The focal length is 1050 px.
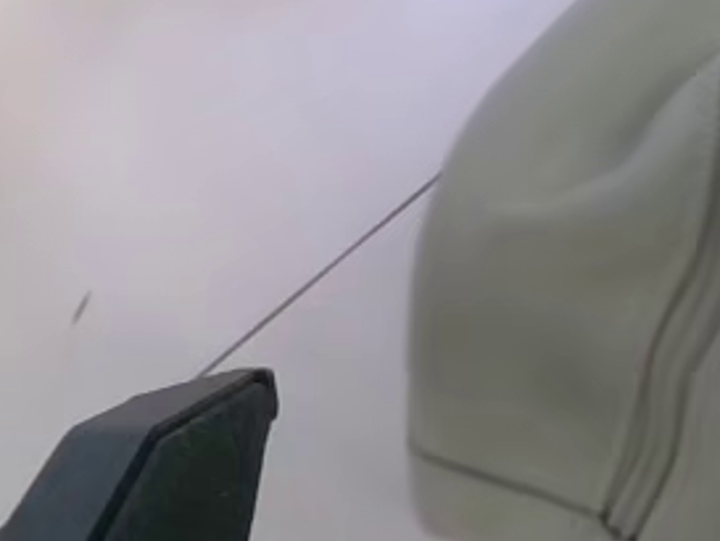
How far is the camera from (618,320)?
13.7 centimetres

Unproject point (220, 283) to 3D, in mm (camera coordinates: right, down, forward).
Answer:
(-41, 4, 325)

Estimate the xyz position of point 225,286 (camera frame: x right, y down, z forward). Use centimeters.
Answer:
(-3.9, 0.5, 32.3)

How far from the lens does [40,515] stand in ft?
0.239

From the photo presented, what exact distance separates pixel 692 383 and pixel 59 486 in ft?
0.289

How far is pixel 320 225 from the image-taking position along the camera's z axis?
33.2 cm

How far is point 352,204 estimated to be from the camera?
1.102 feet

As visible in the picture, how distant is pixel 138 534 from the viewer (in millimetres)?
74

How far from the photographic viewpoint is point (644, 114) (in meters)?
0.134

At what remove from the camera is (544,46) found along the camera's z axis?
0.462 ft

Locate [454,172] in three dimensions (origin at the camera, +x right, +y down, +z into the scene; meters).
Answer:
(0.013, -0.013, 0.142)

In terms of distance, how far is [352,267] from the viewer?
320 mm

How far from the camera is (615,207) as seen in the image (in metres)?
0.129
